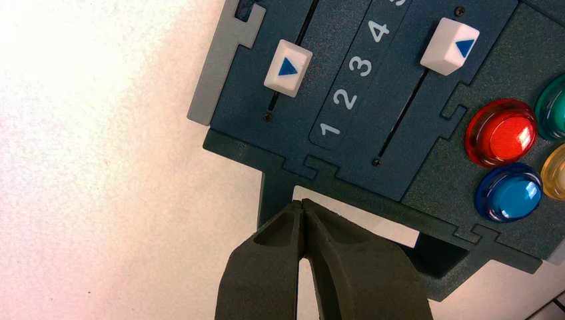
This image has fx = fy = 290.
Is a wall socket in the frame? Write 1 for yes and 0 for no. 0
